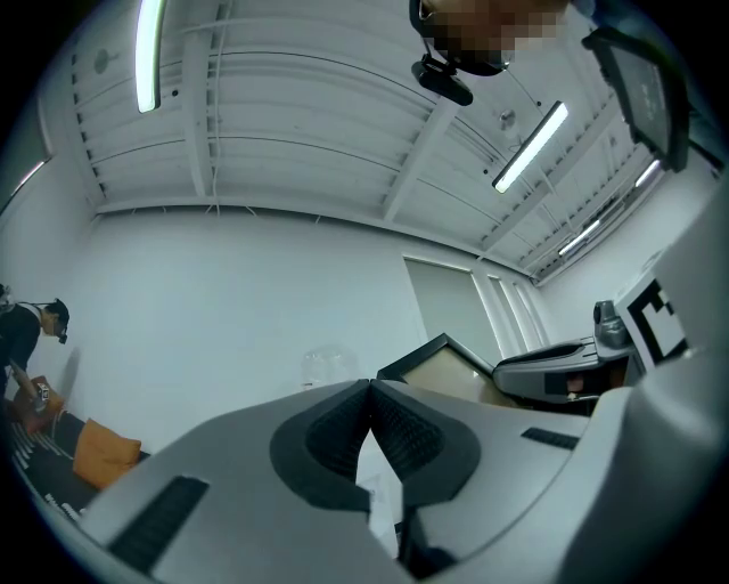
**Question:** How far apart, point to point, are the surface at x=365, y=236 and the surface at x=418, y=191?
A. 5.2 feet B. 0.6 feet C. 1.2 feet D. 2.5 feet
**Answer:** D

**Question:** Work out how far the surface at x=451, y=275 is from the camera's viewpoint.
A. 7.1 feet B. 3.4 feet C. 1.6 feet
**Answer:** A

**Question:** Nearer to camera: the surface at x=365, y=236, or the surface at x=371, y=172?
A. the surface at x=371, y=172 B. the surface at x=365, y=236
**Answer:** A

**Question:** Guess how far the surface at x=418, y=191 is from the lens.
A. 5.4 feet B. 7.8 feet
**Answer:** A

**Question:** From the camera, how far is the surface at x=327, y=318?
A. 4.0 feet B. 14.9 feet C. 7.7 feet
**Answer:** A

